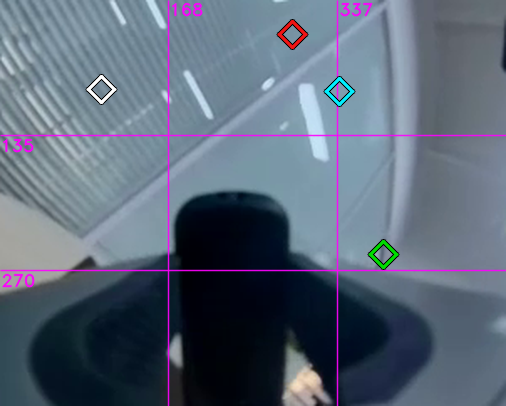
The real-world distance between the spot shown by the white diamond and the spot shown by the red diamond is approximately 61.7 cm.
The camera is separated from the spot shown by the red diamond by 70.0 cm.
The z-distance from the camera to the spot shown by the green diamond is 292.3 cm.
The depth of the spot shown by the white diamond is 45.5 cm.
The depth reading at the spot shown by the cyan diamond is 98.9 cm.
